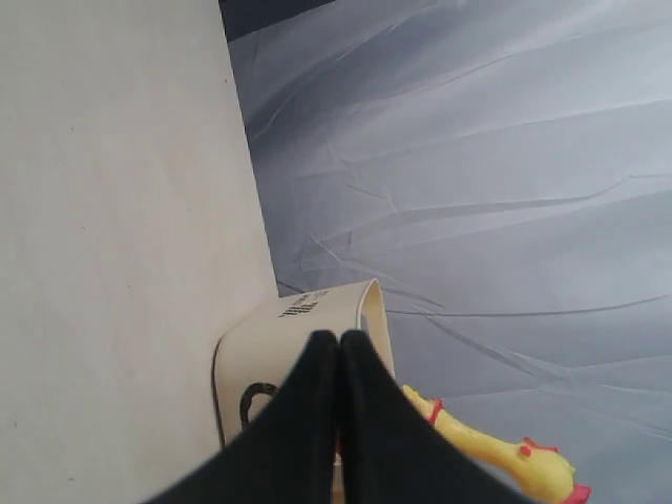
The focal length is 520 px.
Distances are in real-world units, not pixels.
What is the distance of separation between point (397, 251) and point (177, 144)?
0.432 metres

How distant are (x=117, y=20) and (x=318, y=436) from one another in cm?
43.4

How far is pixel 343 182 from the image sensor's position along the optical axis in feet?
2.773

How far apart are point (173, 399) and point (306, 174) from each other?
0.508 meters

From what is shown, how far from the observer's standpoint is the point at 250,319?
54.7 cm

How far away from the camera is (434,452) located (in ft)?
0.232

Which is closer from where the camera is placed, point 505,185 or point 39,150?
point 39,150

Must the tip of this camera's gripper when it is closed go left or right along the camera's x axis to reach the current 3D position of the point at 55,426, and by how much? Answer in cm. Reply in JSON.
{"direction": "left", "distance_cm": 16.0}

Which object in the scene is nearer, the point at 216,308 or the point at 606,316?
the point at 216,308

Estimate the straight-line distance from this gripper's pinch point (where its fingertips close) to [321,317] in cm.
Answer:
37.9

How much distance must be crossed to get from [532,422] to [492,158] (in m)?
0.422

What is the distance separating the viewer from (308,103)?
889 millimetres

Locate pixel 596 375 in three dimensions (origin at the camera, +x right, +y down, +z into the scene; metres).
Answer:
(0.399, 0.224, 0.796)

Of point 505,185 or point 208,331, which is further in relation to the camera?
point 505,185

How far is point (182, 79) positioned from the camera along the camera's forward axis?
0.521 metres

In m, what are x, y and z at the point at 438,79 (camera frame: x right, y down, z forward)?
(0.162, -0.232, 0.810)

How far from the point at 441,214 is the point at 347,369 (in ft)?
2.391

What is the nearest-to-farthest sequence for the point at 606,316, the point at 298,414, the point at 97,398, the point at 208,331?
the point at 298,414, the point at 97,398, the point at 208,331, the point at 606,316

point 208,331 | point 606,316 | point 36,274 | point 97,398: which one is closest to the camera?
point 36,274

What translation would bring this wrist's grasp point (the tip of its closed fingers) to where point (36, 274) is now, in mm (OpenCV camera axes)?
(-172, -5, 178)

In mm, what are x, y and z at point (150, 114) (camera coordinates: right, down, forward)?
(-159, -98, 450)

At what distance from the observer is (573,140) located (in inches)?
29.75

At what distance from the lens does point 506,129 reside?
776mm

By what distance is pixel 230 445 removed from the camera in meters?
0.072

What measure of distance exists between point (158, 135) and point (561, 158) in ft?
1.885

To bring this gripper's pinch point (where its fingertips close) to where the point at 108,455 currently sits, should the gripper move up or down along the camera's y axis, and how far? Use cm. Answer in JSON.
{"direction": "down", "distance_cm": 11.4}

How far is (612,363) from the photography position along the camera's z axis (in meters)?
0.789
